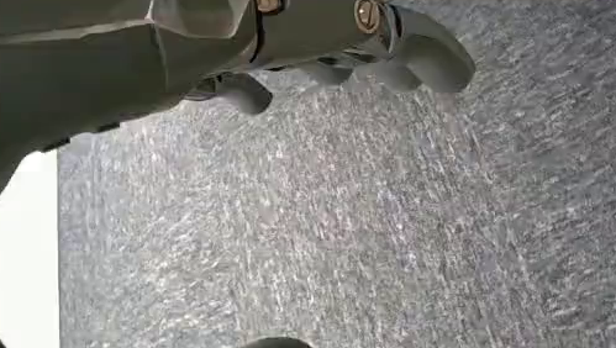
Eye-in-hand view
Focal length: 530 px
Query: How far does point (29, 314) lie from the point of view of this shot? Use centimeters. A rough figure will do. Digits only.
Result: 114
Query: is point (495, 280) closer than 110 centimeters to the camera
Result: yes
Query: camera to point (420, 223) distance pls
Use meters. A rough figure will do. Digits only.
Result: 0.68
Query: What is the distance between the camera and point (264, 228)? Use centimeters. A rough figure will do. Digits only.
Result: 86
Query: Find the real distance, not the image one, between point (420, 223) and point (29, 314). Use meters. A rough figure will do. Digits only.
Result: 0.91
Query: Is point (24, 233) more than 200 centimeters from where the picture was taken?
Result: no
